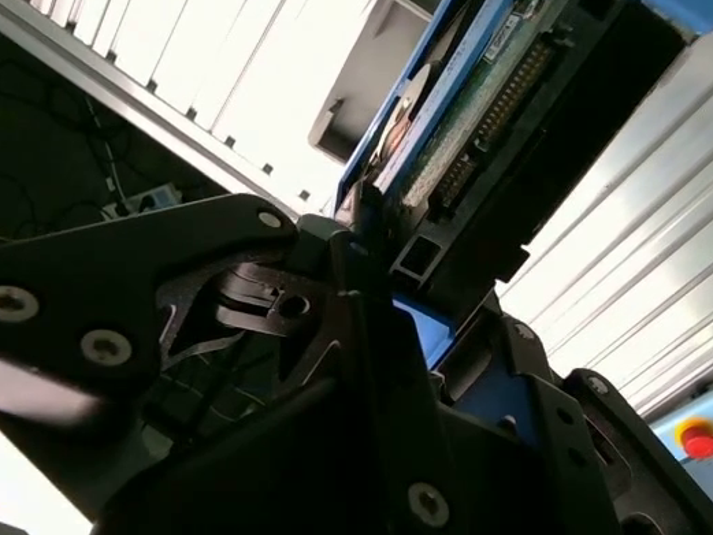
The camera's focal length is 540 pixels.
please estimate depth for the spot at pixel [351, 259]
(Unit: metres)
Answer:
It's roughly 0.11 metres from the lens.
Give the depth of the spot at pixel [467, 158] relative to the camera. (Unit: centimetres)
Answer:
Around 12 centimetres.
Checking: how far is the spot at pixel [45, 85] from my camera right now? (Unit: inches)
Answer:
The camera is 53 inches from the spot at pixel [45, 85].
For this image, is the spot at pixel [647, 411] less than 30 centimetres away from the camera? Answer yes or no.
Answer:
no
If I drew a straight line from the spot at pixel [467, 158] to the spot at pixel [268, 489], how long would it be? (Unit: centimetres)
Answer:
The distance is about 8 centimetres.
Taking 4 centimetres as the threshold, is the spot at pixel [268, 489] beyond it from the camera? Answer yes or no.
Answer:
yes
